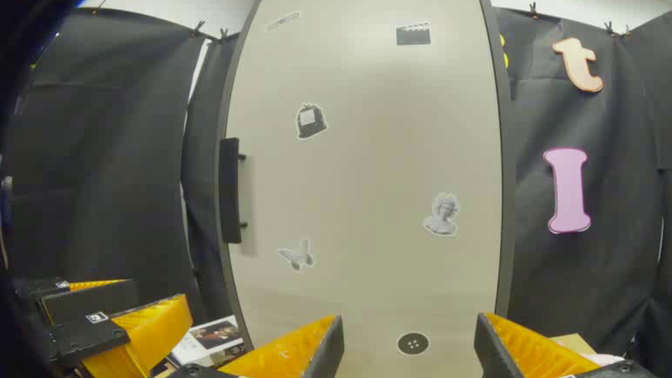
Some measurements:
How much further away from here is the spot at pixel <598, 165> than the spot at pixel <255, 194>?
Roughly 24.4 centimeters
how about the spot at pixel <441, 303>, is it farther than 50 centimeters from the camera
No
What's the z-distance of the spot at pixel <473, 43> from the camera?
Roughly 27.5 centimeters
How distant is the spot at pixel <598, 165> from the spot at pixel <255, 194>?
Roughly 97.8 centimeters
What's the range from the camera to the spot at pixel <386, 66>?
Roughly 30.9 centimeters
